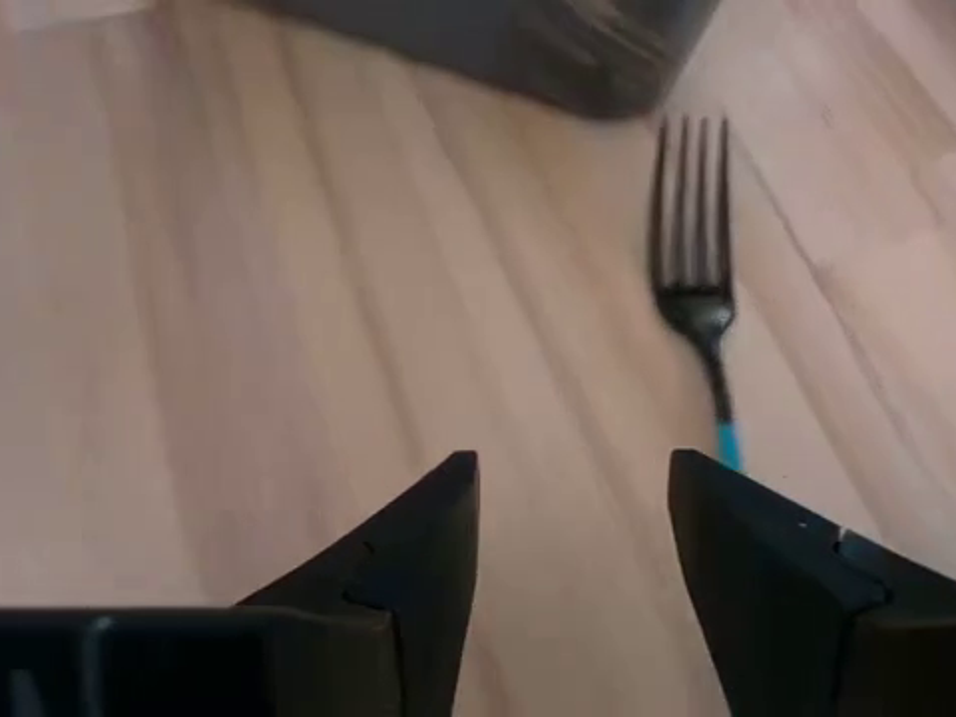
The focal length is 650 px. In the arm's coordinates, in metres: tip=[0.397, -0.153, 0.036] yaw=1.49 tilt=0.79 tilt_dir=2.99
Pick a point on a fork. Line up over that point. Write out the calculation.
Fork: pixel (690, 245)
Going straight down, the gripper lands at: (558, 517)
Gap right in the picture ≈ 0.035 m
Gap up in the picture ≈ 0.070 m
Picture right, in the arm's axes = (cos(yaw), sin(yaw)) = (cos(1.49), sin(1.49)) = (0.081, 0.997)
Picture up, in the arm's axes = (-sin(yaw), cos(yaw)) = (-0.997, 0.081)
Move = gap right × picture right + gap up × picture up = 0.035 × (0.081, 0.997) + 0.070 × (-0.997, 0.081) = (-0.067, 0.041) m
Target = tip + move = (0.397, -0.153) + (-0.067, 0.041) = (0.330, -0.112) m
Length of the move = √((-0.067)² + 0.041²) = 0.079 m
Lined up already (within 0.02 m)? 0.079 ≥ 0.02, so no
